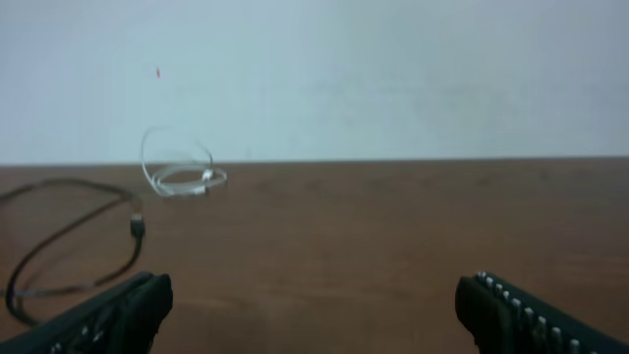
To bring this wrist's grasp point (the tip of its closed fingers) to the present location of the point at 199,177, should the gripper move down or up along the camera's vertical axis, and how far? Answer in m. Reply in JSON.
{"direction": "up", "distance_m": 0.034}

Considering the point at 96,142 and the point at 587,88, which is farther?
the point at 587,88

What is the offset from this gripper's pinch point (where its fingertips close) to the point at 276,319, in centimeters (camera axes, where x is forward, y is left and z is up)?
(20.9, 3.8, -10.1)

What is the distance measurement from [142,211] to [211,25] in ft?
1.03

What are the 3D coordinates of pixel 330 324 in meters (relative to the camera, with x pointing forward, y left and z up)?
(0.300, -0.013, -0.139)

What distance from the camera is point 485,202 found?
511mm

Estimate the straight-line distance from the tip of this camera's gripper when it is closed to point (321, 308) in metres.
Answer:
0.24

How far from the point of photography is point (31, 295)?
0.32 meters

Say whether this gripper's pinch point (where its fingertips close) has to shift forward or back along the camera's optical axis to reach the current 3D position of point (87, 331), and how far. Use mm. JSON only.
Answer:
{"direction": "back", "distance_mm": 33}

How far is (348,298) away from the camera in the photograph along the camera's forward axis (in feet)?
1.08

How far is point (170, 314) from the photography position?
1.002ft

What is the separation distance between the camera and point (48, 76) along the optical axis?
20.85 inches

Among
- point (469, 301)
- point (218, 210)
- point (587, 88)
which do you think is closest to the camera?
point (469, 301)

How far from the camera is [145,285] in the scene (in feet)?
0.27

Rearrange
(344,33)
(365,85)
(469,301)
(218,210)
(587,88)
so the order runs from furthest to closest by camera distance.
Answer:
1. (587,88)
2. (365,85)
3. (344,33)
4. (218,210)
5. (469,301)

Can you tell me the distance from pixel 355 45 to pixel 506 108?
1.083ft

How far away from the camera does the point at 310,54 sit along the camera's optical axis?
551mm

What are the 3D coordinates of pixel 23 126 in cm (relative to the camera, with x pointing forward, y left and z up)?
(55.9, 52.0, 9.0)

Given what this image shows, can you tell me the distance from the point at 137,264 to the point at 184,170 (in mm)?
250

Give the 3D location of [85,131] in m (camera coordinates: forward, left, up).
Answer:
(0.572, 0.420, 0.084)

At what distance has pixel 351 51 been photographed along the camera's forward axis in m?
0.55

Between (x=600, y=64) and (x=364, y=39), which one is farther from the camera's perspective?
(x=600, y=64)

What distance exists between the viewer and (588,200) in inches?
20.61

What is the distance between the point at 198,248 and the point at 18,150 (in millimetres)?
459

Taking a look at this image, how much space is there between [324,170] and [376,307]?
0.32 metres

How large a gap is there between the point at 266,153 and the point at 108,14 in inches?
13.31
